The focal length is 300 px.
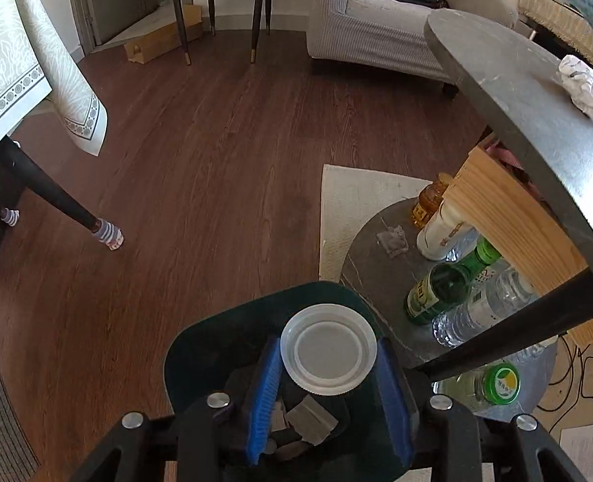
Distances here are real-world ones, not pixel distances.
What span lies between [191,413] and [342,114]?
98.1 centimetres

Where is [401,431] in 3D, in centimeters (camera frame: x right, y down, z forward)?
(2.8, 5.2, 6.5)

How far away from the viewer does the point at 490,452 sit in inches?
2.05

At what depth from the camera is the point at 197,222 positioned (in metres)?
0.678

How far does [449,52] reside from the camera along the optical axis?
0.121m

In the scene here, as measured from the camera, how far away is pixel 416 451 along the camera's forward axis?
0.183ft

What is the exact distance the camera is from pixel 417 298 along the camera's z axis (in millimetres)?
397

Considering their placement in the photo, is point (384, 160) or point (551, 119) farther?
point (384, 160)

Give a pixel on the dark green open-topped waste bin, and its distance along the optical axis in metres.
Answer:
[195,360], 0.299 metres

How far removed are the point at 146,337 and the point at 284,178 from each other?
1.635 ft

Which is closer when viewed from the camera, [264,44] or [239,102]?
[239,102]

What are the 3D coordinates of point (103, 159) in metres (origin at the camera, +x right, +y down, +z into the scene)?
(-0.629, -0.274, 0.794)

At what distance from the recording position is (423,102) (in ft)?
3.324

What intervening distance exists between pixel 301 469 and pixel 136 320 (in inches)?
17.14

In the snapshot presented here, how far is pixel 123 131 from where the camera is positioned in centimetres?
86.2

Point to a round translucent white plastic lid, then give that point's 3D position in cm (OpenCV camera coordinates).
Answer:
(329, 349), at (1.4, 4.7, 12.3)

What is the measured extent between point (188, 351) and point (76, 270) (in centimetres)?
54.8

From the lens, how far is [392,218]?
0.538m
